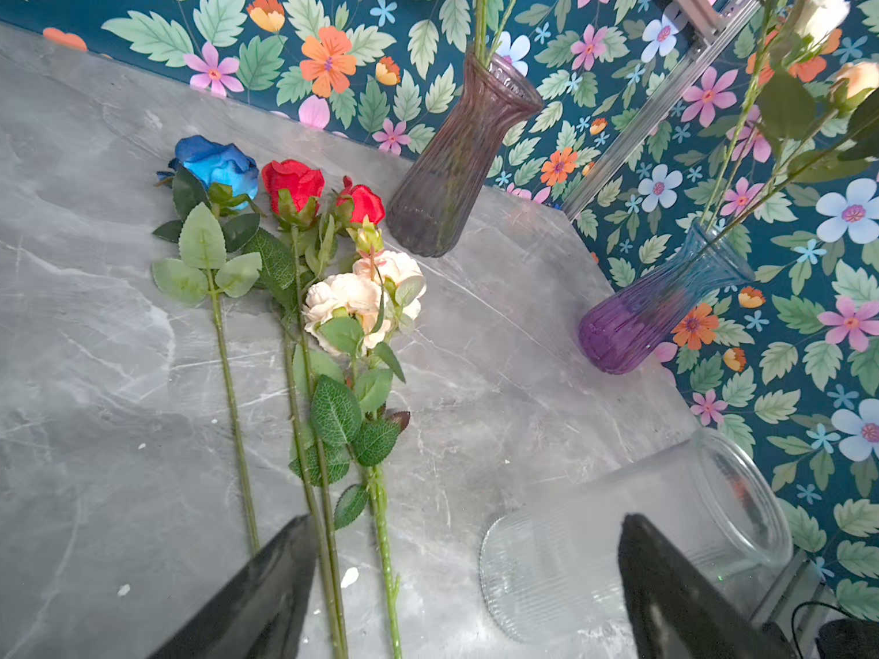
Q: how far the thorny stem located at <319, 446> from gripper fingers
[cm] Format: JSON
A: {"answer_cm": 23.4}
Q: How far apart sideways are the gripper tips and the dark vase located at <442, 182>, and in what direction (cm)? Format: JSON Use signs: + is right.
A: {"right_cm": -2.9}
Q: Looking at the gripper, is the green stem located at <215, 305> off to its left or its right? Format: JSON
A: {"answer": "left"}
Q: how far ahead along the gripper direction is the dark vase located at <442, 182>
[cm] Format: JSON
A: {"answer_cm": 40.7}
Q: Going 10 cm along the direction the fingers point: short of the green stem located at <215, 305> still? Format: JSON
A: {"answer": true}
